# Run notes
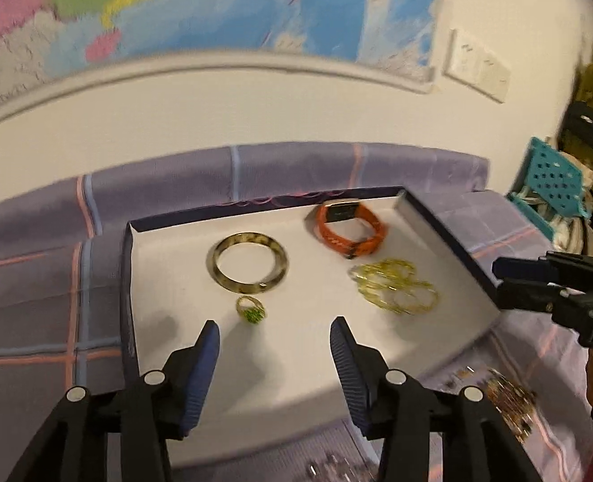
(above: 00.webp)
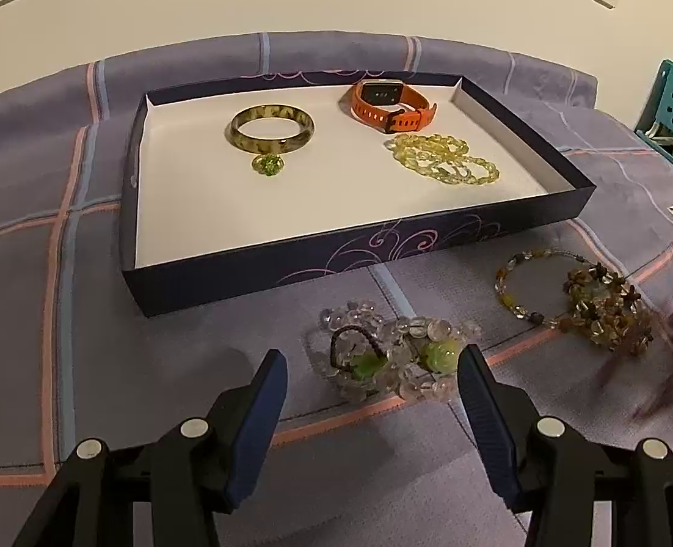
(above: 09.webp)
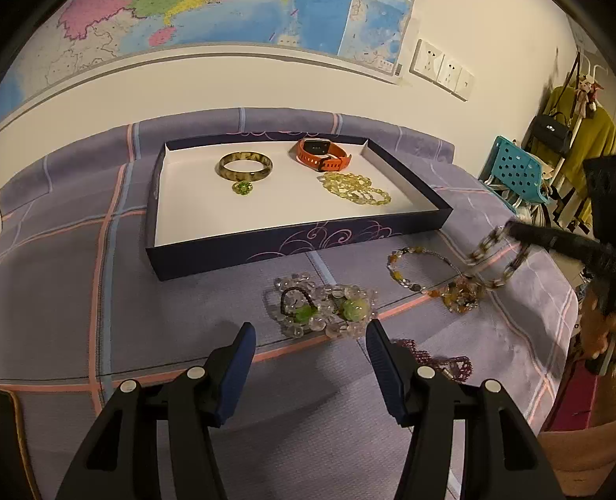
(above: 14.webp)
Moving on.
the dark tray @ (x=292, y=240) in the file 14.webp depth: 171 mm.
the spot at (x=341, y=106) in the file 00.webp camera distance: 317 mm.
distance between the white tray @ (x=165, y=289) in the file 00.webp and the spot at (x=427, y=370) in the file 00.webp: 195 mm.
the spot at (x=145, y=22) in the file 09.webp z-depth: 261 mm.
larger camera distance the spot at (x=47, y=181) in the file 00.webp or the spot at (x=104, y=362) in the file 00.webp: The spot at (x=47, y=181) in the file 00.webp.
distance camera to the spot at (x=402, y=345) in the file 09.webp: 163 mm.
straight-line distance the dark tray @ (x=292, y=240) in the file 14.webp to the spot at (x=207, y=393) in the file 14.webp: 121 mm.
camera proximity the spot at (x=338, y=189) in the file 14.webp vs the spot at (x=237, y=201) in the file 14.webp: The spot at (x=237, y=201) in the file 14.webp.
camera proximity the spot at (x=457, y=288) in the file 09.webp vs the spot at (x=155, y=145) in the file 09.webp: The spot at (x=457, y=288) in the file 09.webp.
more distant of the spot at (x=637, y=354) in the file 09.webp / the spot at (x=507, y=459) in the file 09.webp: The spot at (x=637, y=354) in the file 09.webp.
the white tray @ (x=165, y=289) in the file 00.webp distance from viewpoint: 190 mm.
